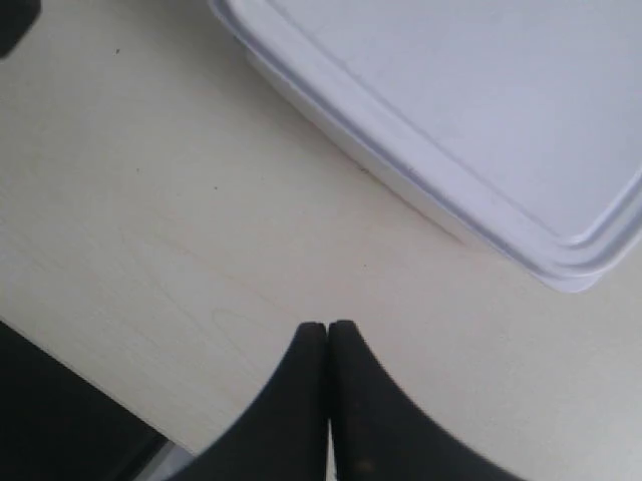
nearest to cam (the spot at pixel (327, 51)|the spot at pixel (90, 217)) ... The spot at pixel (327, 51).
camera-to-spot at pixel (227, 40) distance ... 24cm.
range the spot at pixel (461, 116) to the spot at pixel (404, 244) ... 8cm.
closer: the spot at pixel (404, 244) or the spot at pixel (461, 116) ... The spot at pixel (461, 116).
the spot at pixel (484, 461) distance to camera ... 6cm.
